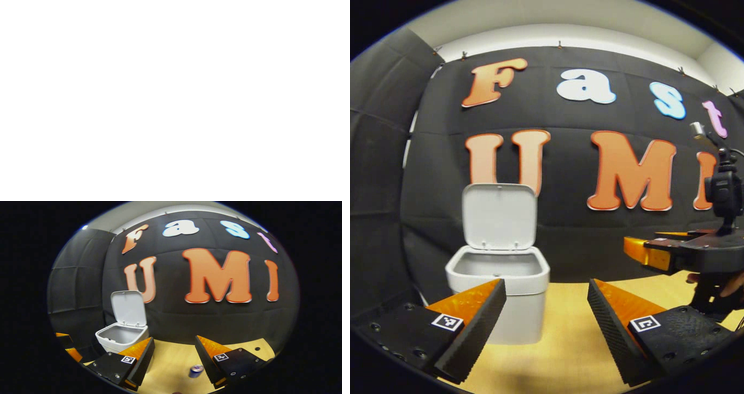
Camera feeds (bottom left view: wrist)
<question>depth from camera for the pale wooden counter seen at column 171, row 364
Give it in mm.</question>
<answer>449 millimeters</answer>
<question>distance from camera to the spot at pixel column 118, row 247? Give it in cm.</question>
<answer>49 centimeters</answer>
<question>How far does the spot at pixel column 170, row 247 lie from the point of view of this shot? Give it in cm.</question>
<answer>40 centimeters</answer>
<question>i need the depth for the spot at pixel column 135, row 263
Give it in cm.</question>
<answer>50 centimeters</answer>
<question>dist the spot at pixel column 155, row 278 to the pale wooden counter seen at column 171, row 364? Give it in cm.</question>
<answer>66 centimeters</answer>
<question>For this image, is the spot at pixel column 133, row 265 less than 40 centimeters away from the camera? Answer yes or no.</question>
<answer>No</answer>
